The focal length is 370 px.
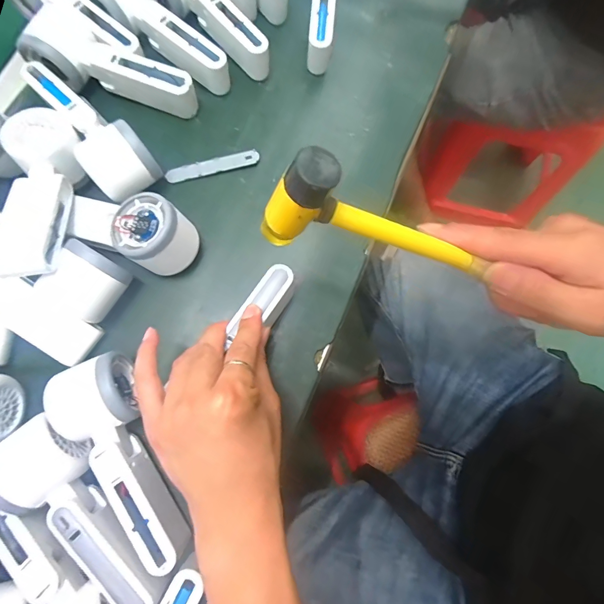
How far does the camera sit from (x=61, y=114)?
337 millimetres

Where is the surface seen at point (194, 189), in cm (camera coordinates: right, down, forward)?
(-10.9, -11.4, 37.1)

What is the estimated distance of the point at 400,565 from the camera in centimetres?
41.1

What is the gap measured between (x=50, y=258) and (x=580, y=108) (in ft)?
2.675

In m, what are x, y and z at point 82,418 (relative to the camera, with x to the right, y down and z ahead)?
(-0.170, 0.090, 0.285)

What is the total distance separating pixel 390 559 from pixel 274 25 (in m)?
0.622

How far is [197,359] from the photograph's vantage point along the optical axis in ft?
0.859

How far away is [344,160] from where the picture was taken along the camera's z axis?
15.05 inches

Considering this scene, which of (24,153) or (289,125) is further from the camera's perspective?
(289,125)

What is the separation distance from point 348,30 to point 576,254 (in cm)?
36.2

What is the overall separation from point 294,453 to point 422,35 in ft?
2.773

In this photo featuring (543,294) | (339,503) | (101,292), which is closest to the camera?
(543,294)

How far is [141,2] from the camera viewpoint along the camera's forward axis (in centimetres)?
36.3

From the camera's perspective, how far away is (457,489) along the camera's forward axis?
41.6cm

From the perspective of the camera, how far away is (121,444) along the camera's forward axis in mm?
286

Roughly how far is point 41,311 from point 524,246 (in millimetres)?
374

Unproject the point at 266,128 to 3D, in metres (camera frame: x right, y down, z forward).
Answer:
(-0.037, -0.182, 0.385)

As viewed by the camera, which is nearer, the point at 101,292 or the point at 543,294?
the point at 543,294

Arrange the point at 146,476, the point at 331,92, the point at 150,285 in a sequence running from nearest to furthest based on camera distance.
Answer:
1. the point at 146,476
2. the point at 150,285
3. the point at 331,92

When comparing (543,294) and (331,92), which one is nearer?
(543,294)

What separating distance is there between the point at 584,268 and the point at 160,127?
0.395 meters

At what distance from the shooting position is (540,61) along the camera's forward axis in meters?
0.586

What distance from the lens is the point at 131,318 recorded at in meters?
0.343
